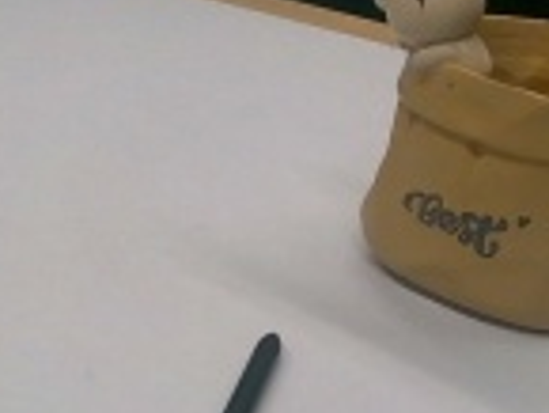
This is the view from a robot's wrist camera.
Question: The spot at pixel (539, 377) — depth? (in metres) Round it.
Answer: 0.24 metres.

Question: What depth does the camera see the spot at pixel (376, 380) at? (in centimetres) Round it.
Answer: 23 centimetres.

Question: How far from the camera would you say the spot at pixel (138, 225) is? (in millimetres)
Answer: 304 millimetres.

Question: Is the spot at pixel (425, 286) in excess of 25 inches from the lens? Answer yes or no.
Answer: No.

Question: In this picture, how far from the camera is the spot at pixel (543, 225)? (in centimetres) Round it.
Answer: 24 centimetres.

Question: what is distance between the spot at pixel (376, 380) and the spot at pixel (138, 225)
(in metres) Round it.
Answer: 0.11 metres.

